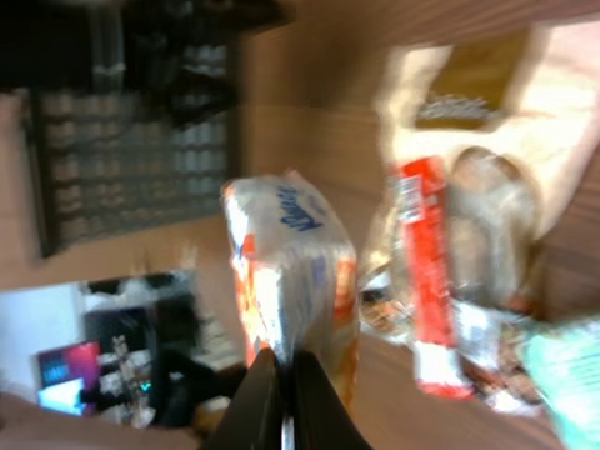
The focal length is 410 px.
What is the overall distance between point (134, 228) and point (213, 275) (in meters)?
0.301

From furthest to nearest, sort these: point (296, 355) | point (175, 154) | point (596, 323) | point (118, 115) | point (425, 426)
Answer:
point (175, 154) > point (118, 115) > point (425, 426) > point (596, 323) > point (296, 355)

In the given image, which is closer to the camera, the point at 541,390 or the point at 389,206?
the point at 541,390

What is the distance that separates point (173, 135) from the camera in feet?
1.689

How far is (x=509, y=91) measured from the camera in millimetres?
227

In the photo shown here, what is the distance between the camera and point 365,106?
14.32 inches

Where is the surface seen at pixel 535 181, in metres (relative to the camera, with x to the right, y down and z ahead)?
(0.128, -0.023, 0.221)

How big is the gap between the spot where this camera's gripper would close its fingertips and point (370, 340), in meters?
0.311

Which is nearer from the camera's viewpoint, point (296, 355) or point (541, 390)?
point (296, 355)

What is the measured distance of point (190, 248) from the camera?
0.931 metres

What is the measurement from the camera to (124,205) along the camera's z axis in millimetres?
507

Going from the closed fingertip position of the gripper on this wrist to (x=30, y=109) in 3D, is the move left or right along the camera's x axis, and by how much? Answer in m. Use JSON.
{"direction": "left", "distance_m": 0.272}

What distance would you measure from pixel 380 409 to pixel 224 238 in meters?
0.435

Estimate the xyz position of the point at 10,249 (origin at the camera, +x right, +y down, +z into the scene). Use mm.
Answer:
(-561, 47, 769)

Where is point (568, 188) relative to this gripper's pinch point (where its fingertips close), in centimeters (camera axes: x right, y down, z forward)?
(14.5, -5.4, 12.3)

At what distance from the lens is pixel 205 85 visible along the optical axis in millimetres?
360

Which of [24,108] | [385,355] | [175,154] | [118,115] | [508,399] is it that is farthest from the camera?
[175,154]

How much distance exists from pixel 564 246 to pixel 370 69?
21.3 centimetres

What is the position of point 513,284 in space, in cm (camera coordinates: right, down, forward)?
(12.2, 3.4, 23.4)

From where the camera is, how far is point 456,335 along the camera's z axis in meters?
0.256

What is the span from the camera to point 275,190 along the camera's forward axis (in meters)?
0.128

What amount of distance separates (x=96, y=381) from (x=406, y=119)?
3.136m

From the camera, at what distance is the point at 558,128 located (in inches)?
8.07

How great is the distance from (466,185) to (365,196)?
13.4cm

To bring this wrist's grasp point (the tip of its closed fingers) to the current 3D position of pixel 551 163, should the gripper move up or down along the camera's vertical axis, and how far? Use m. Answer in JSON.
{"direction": "up", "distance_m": 0.067}

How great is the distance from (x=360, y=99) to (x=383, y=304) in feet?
0.603

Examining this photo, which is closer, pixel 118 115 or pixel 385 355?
pixel 385 355
